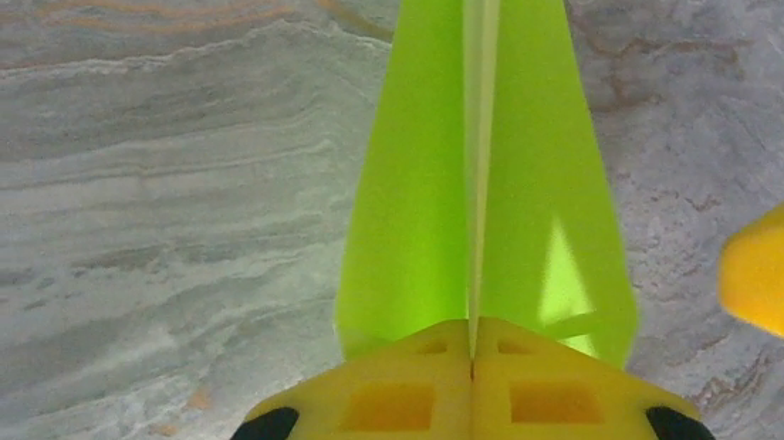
What's the left-right and up-down distance between where the gripper is pointing and the paper at (500, 254)?

0.6 centimetres to the right and 0.8 centimetres up

how far forward must the claw go to be level with the paper at (500, 254)

about 1.6 centimetres

